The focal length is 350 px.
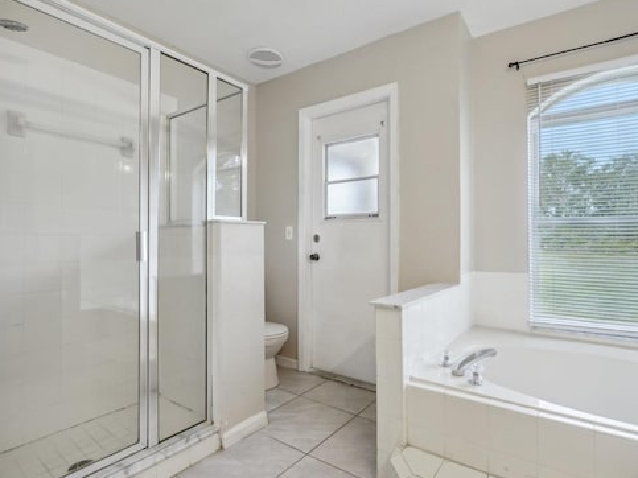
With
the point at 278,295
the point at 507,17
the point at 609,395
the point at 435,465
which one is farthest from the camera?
the point at 278,295

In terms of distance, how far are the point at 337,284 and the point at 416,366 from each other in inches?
45.5

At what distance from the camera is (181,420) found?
5.95 ft

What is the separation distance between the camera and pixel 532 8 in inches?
77.1

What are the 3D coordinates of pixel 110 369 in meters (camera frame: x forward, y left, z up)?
(1.95, 1.10, -0.69)

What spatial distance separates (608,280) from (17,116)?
3.18 metres

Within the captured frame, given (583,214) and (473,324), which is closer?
(583,214)

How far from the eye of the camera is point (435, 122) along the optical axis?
82.3 inches

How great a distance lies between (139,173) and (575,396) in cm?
250

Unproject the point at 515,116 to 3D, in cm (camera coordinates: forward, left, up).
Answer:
(212, -127, 79)

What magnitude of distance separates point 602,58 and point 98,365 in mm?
3289

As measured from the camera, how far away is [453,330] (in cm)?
197

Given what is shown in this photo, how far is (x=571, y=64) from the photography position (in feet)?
6.39

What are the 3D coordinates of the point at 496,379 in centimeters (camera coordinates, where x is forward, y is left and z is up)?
(185, -98, -77)

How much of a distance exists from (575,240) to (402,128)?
1.26 metres

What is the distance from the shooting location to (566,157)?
1.98 meters

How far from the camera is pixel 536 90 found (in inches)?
80.7

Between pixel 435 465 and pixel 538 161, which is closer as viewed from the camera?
pixel 435 465

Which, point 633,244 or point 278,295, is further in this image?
point 278,295

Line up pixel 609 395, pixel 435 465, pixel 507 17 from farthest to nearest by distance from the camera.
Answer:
pixel 507 17 → pixel 609 395 → pixel 435 465

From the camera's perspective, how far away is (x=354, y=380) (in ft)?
8.30

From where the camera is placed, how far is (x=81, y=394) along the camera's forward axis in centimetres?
196

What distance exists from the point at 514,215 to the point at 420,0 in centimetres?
142
